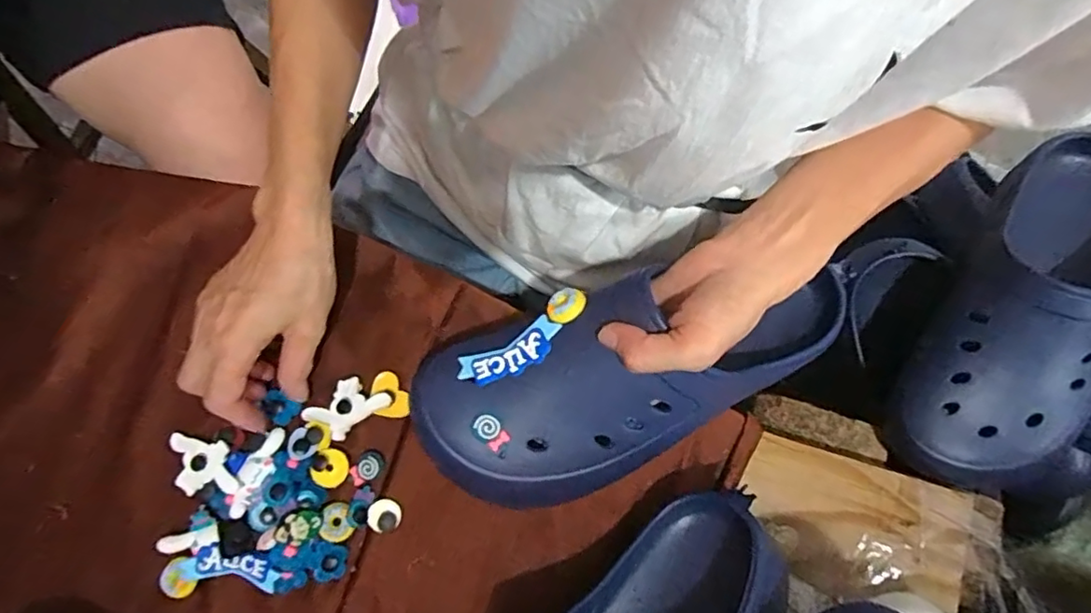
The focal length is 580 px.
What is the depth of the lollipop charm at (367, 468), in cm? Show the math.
Edge pixels: (379, 451), (354, 485)
Real size ≈ 2.8 cm
Size in the image = sqrt((379 - 354)^2 + (485 - 451)^2) = 42 px
Distance = focal length * real size / size in the image = 580 * 2.8 / 42 = 38.7 cm
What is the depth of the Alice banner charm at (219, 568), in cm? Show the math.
Edge pixels: (159, 578), (281, 576)
Real size ≈ 7.7 cm
Size in the image = sqrt((281 - 159)^2 + (578 - 576)^2) = 122 px
Distance = focal length * real size / size in the image = 580 * 7.7 / 122 = 36.6 cm
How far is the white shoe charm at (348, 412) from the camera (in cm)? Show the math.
Edge pixels: (330, 439), (386, 393)
Real size ≈ 4.8 cm
Size in the image = sqrt((386 - 330)^2 + (439 - 393)^2) = 72 px
Distance = focal length * real size / size in the image = 580 * 4.8 / 72 = 38.7 cm
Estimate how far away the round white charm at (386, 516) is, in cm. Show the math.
Edge pixels: (366, 515), (402, 515)
Real size ≈ 2.3 cm
Size in the image = 402 - 366 = 36 px
Distance = focal length * real size / size in the image = 580 * 2.3 / 36 = 37.1 cm
